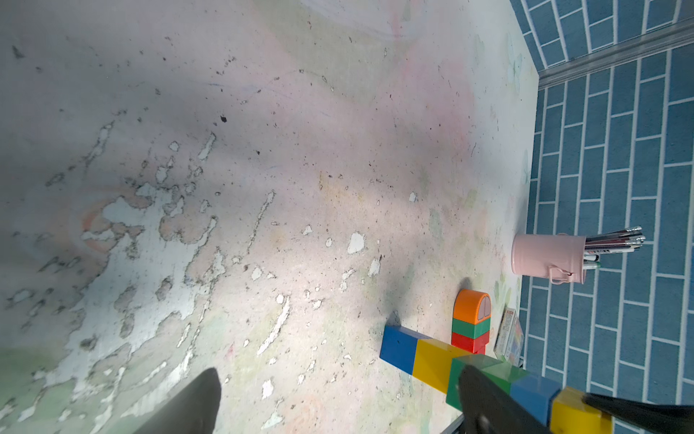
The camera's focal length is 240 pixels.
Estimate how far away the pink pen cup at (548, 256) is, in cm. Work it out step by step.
Physical size ~ 8.6 cm
Opposite edges: (548, 235), (548, 278)
Size in the image = 278 - 235 = 43 px
Distance from the camera = focal length * physical size / size in the image = 240 * 8.6 / 43 = 48.0 cm
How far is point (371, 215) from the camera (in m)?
0.233
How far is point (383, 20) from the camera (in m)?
0.232
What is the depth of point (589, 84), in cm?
63.6
